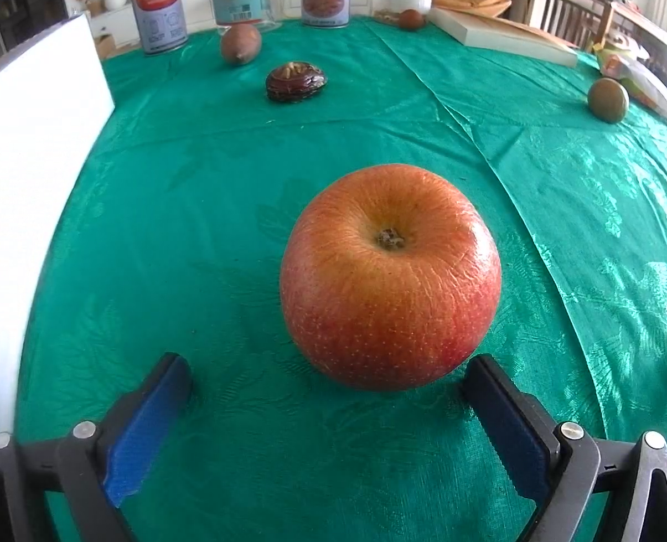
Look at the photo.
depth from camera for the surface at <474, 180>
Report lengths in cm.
17.6 cm.
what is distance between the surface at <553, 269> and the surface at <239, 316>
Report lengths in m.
0.145 m.
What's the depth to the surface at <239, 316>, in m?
0.128 m.
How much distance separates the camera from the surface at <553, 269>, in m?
0.141 m.
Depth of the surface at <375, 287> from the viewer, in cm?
7.7 cm.
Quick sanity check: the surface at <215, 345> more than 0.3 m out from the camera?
No.
